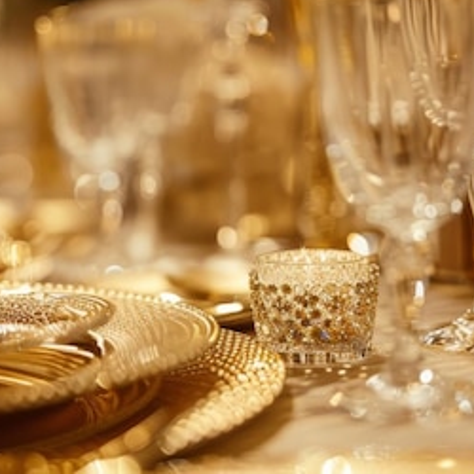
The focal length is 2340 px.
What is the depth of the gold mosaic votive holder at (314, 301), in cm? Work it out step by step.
Opposite edges: (250, 306), (376, 306)
Real size ≈ 6.2 cm
Size in pixels = 376 − 250 = 126 px
Depth = focal length × real size / size in pixels = 2340 × 6.2 / 126 = 115.1 cm
